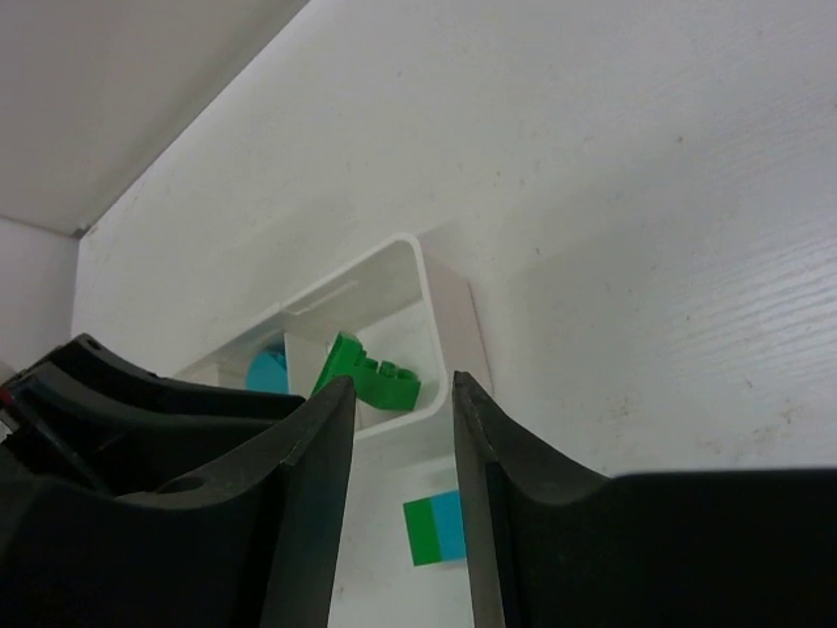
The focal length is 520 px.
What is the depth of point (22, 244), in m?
0.796
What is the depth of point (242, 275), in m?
0.476
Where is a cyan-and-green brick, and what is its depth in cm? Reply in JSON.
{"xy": [434, 517], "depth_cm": 26.1}
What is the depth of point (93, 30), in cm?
51.7
